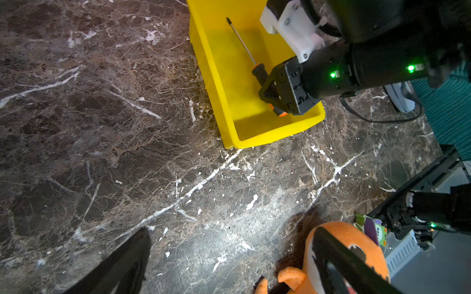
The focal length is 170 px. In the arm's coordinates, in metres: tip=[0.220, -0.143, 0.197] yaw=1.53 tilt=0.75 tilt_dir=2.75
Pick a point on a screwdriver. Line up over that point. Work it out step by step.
Screwdriver: at (259, 71)
Going straight down, the gripper lands at: (194, 203)
Gap right in the image: about 0.094 m
Gap up in the image: about 0.204 m
Image right, in the arm's axes = (cos(yaw), sin(yaw)) = (cos(1.53), sin(1.53)) = (0.041, 0.999)
Image up, in the arm's axes = (-sin(yaw), cos(yaw)) = (-0.999, 0.041)
Move = gap right * image right + gap up * image up = 0.094 * (0.041, 0.999) + 0.204 * (-0.999, 0.041) = (-0.200, 0.102) m
Target = tip + move = (0.220, -0.143) + (-0.200, 0.102) = (0.020, -0.041) m
Distance to move = sqrt((-0.200)^2 + 0.102^2) = 0.225 m
Lined up before the move (within 0.02 m)? 0.225 >= 0.02, so no
